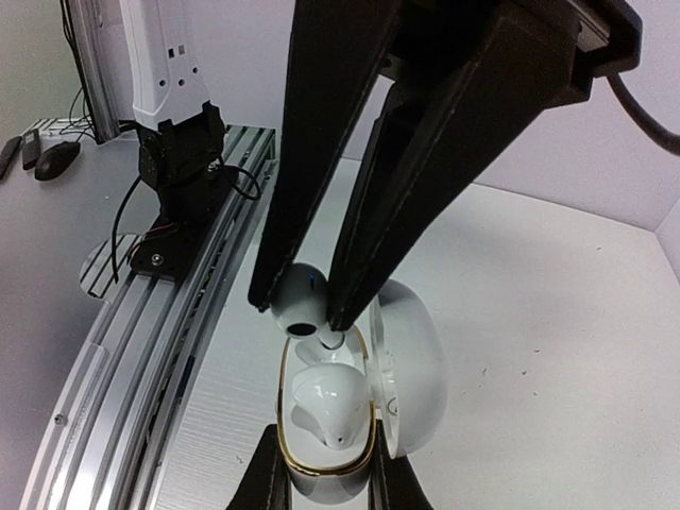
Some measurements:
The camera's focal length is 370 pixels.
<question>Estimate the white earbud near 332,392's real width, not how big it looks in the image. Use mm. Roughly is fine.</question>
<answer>Something like 14 mm.</answer>
